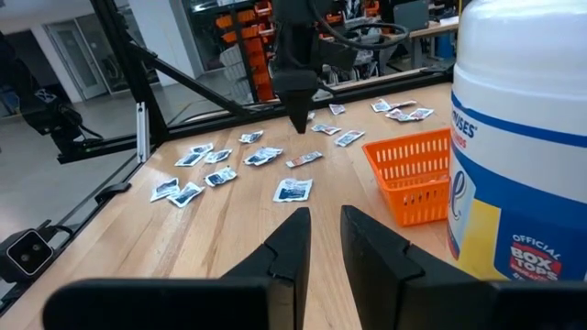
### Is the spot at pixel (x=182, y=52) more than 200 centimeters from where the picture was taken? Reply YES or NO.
YES

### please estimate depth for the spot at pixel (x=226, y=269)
The depth of the spot at pixel (x=226, y=269) is 31.4 centimeters.

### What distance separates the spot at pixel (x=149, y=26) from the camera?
The spot at pixel (x=149, y=26) lies at roughly 457.2 centimeters from the camera.

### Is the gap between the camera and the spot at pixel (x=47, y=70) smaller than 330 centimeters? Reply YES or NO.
NO

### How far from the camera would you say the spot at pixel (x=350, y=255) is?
The z-distance from the camera to the spot at pixel (x=350, y=255) is 9.0 centimeters.

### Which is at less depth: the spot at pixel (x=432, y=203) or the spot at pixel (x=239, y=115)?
Between the spot at pixel (x=432, y=203) and the spot at pixel (x=239, y=115), the one more in the foreground is the spot at pixel (x=432, y=203).

